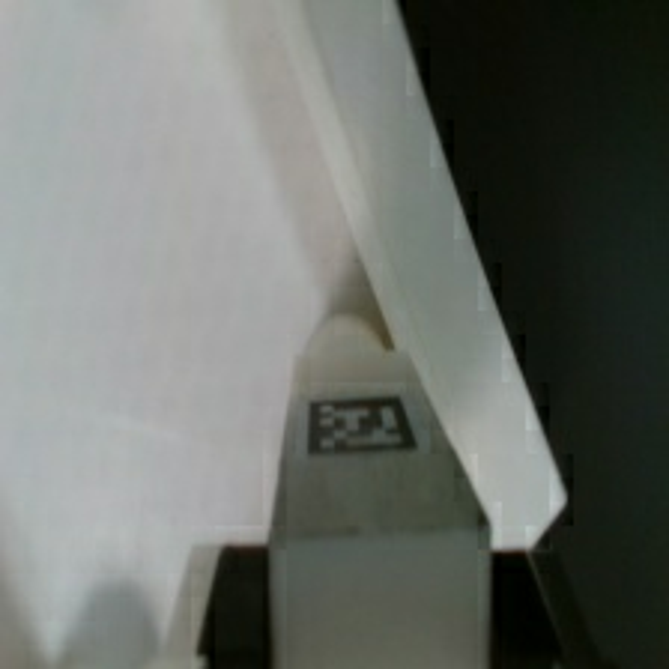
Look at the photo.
> Camera-wise, the spot at (222, 252) or the spot at (374, 195), which is closer? Tell me briefly.
Closer: the spot at (374, 195)
> Which is the far one, the spot at (422, 109) or the spot at (132, 604)? Answer in a sentence.
It would be the spot at (132, 604).
> What is the depth value of the spot at (97, 70)? Answer in a sentence.
I'd say 14.8 centimetres.
> Estimate how far from the lens the spot at (565, 554) is. Tell me briefly.
16.6 centimetres.
> How far from the camera would you say the spot at (491, 55) is? Tell me briefly.
Maybe 15.2 centimetres.
